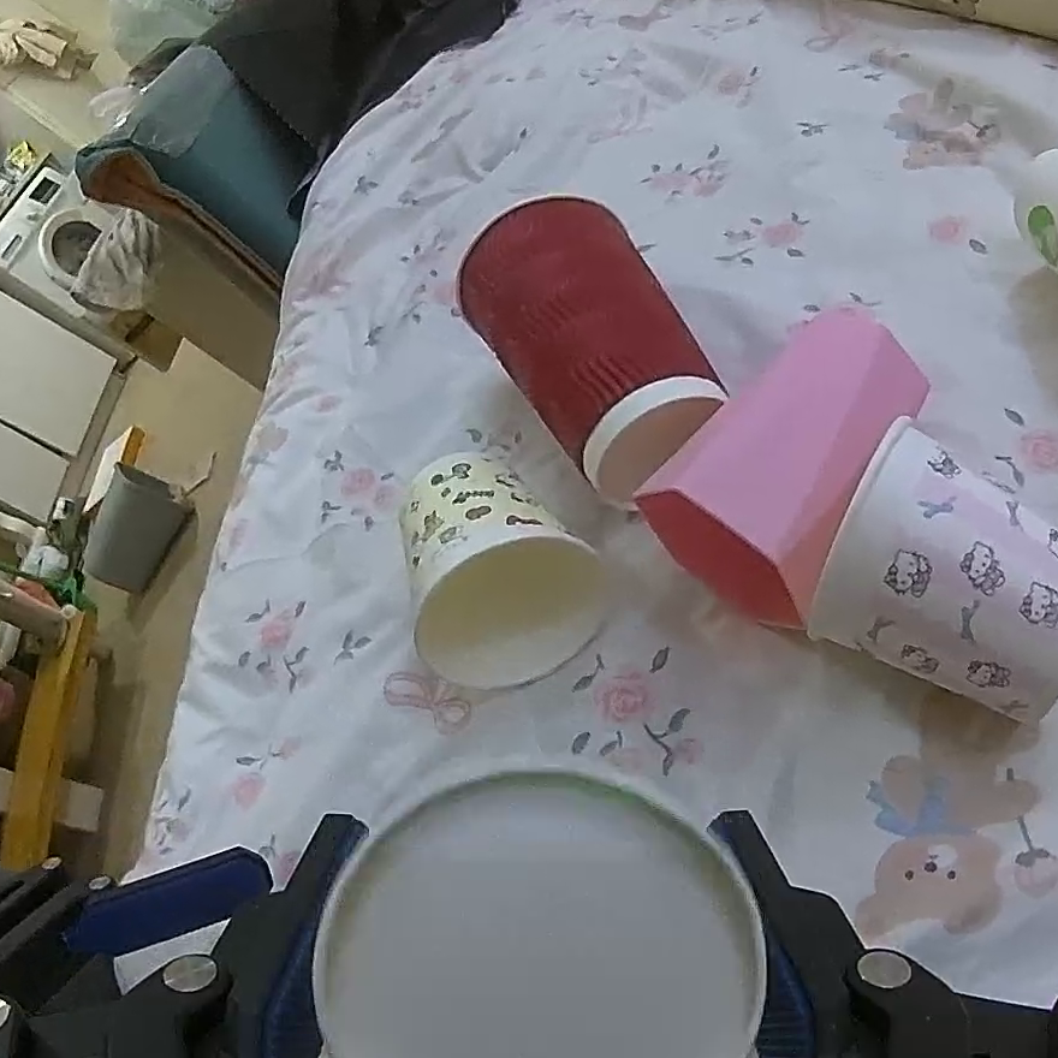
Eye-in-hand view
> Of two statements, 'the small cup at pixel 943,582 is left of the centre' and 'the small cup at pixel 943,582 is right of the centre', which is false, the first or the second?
The first.
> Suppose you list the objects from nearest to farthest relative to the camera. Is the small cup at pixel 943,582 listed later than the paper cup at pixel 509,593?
No.
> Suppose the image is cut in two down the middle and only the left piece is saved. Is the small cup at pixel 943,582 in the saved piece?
No.
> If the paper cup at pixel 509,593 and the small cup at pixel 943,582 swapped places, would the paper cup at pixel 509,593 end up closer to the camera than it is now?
Yes.
